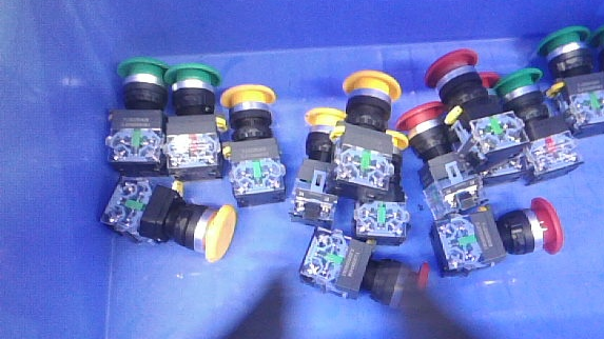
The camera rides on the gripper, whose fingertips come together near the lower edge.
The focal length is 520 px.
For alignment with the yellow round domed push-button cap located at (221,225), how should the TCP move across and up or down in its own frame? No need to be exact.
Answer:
Move the gripper 70 millimeters to the left and 67 millimeters down.
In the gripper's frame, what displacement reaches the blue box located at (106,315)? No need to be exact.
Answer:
The hand-frame displacement from the fingertips to the blue box located at (106,315) is 142 millimeters to the left, 120 millimeters down and 182 millimeters forward.
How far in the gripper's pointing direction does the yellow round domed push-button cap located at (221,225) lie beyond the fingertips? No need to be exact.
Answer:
Close to 198 millimeters.
